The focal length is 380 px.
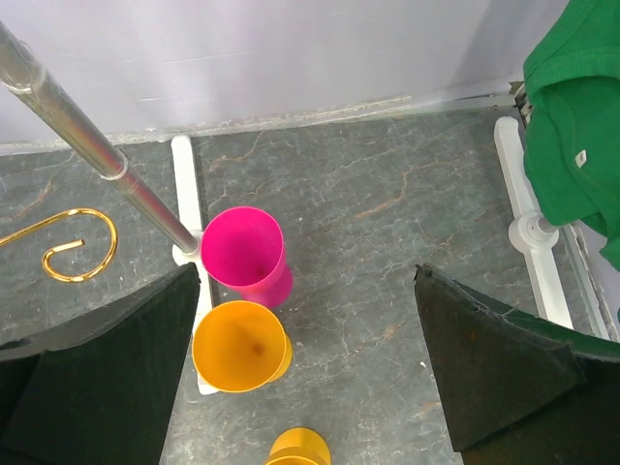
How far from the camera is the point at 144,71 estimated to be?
47.9 centimetres

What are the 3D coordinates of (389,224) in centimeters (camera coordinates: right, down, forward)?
(11.7, -1.4, 55.2)

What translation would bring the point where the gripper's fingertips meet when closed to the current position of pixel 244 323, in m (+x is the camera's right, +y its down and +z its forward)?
(-0.065, 0.075, 0.239)

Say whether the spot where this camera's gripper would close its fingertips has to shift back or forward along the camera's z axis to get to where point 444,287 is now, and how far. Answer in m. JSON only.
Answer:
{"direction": "back", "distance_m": 0.030}

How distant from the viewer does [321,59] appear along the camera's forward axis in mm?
499

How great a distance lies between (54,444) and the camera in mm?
70

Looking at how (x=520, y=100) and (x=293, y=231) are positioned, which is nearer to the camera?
(x=293, y=231)

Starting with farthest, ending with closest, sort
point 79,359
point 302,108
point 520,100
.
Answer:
point 520,100, point 302,108, point 79,359

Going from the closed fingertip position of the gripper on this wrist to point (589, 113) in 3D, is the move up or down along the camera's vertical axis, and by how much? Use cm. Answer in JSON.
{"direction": "up", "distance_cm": 12.9}

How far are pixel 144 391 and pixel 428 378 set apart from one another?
44.9 centimetres

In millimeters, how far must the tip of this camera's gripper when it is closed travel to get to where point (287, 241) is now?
398

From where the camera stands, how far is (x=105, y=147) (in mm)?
273

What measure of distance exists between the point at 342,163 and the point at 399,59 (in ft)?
0.542

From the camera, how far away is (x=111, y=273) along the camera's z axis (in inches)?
21.17

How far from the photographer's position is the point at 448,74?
56.9 cm

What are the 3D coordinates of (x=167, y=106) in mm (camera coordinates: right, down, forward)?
(-206, -185, 545)

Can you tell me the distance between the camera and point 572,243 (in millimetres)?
537

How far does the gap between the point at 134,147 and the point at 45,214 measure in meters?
0.167

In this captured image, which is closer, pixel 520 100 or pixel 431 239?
pixel 431 239

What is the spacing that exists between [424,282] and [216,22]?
0.410 metres

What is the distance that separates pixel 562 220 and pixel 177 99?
51.6 cm

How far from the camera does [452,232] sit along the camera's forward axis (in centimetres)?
54.5

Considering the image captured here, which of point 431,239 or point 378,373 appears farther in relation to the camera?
point 431,239

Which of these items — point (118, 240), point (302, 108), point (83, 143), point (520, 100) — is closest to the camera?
point (83, 143)

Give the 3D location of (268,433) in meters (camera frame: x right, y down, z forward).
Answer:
(-0.050, 0.246, 0.463)

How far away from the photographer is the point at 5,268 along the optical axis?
54.5 cm

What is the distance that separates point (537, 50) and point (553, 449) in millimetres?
419
